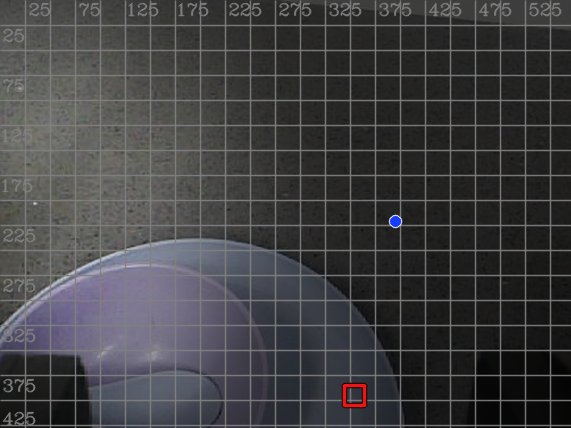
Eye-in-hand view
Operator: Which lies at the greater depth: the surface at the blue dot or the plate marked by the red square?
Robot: the surface at the blue dot
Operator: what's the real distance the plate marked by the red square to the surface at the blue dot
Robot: about 12.8 cm
